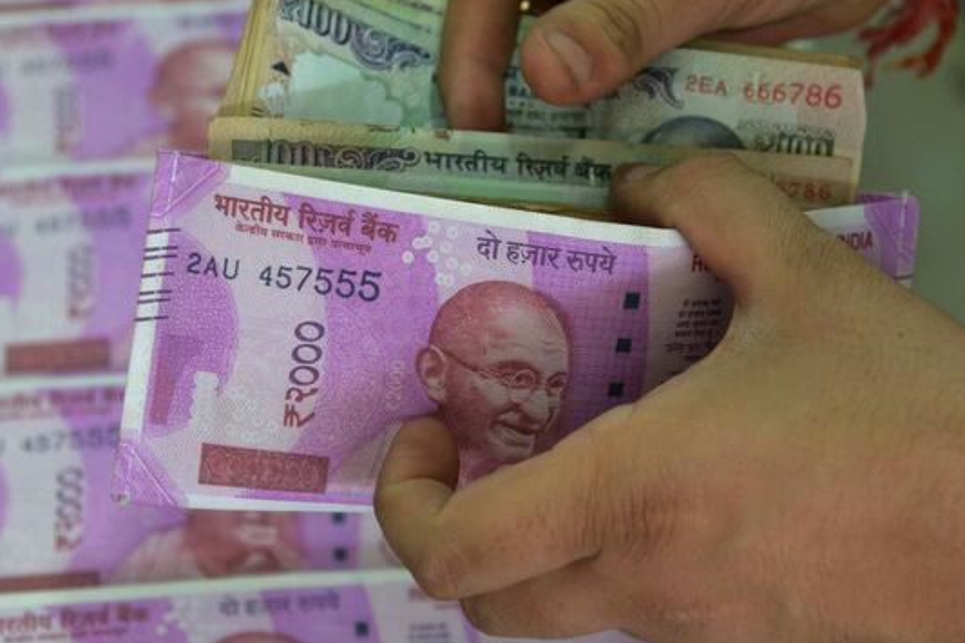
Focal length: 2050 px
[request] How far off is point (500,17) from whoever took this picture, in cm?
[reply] About 40.4 centimetres.
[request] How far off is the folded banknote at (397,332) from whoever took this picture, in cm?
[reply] About 36.3 centimetres.
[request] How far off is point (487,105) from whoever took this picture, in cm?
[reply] About 40.0 centimetres.
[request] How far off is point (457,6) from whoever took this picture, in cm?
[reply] About 40.4 centimetres.
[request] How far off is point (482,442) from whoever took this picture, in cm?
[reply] About 37.1 centimetres.
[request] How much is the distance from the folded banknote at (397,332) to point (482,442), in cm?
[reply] About 2.7 centimetres.
